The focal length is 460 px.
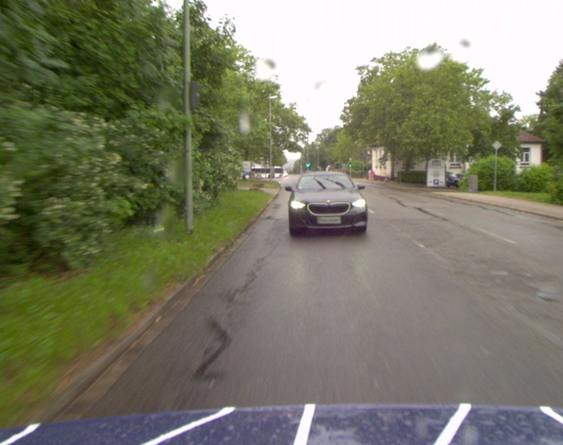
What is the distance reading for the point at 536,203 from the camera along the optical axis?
64.8 feet

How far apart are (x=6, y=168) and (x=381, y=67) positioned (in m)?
49.1

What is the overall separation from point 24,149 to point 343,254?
5.80m

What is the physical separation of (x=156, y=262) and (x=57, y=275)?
61.3 inches

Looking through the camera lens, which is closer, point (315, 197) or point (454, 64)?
point (315, 197)

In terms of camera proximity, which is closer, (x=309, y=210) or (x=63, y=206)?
(x=63, y=206)

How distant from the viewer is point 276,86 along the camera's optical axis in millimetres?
46522

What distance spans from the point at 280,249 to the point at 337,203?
2.24 m

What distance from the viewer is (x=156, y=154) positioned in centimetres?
881

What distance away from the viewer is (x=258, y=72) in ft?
157

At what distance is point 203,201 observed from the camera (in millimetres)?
12483

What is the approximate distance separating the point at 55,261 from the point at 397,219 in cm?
1101

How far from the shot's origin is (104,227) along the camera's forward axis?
744cm

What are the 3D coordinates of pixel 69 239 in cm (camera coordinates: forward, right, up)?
(606, -265, -18)

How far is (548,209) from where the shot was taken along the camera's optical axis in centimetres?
1703

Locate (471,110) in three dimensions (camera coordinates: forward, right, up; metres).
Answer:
(37.88, 16.52, 9.71)

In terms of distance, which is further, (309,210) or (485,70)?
(485,70)

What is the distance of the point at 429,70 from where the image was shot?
39138 mm

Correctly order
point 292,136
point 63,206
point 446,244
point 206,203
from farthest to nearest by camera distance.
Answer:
1. point 292,136
2. point 206,203
3. point 446,244
4. point 63,206

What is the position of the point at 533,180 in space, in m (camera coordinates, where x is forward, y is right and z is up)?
(27.66, 15.91, 2.69)

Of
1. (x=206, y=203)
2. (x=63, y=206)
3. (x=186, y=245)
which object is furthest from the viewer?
(x=206, y=203)

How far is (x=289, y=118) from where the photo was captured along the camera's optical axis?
2220 inches

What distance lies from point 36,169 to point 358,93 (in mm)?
48908
